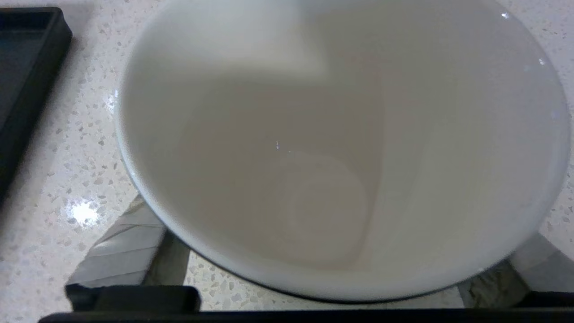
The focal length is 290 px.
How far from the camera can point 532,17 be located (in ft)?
0.647

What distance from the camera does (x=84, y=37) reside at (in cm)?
19.1

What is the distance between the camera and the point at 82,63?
18.4 cm

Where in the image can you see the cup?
(341, 148)

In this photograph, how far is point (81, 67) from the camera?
182mm

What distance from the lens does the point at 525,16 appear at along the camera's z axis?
0.198 metres

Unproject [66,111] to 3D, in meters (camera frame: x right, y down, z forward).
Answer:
(-0.131, -0.030, 0.168)

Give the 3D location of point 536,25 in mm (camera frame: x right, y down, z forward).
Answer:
(168, -93, 193)

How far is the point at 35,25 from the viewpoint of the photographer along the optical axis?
0.640ft

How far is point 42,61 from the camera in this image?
173 millimetres

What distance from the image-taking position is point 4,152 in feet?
0.491
